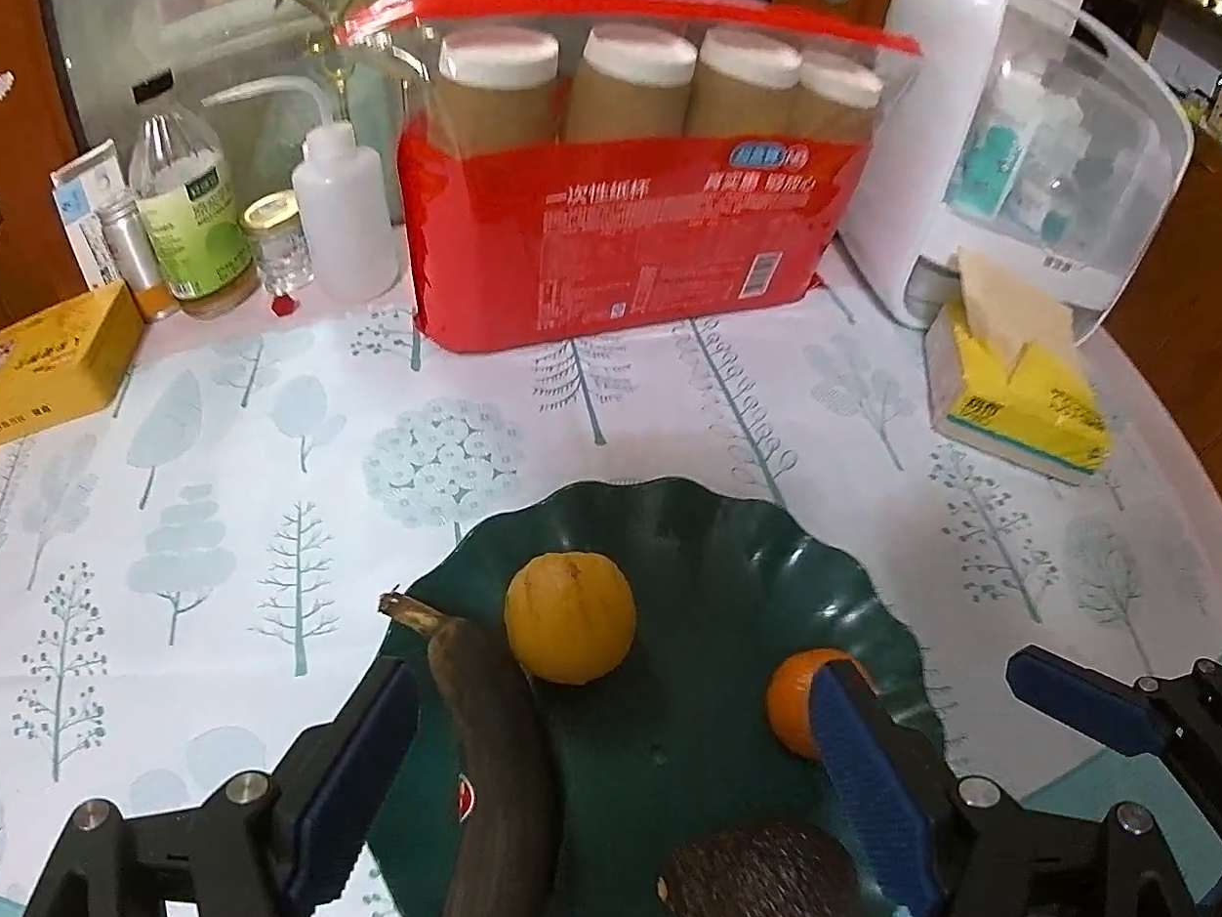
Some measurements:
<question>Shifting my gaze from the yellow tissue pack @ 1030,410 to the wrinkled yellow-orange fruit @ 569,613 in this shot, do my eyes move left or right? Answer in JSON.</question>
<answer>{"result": "left"}</answer>
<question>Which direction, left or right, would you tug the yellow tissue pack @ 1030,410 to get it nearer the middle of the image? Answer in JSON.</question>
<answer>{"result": "left"}</answer>
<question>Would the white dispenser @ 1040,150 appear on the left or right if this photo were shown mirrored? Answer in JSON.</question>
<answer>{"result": "left"}</answer>
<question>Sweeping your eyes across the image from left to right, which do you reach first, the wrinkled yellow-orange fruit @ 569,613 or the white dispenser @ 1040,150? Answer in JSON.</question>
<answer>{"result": "the wrinkled yellow-orange fruit"}</answer>
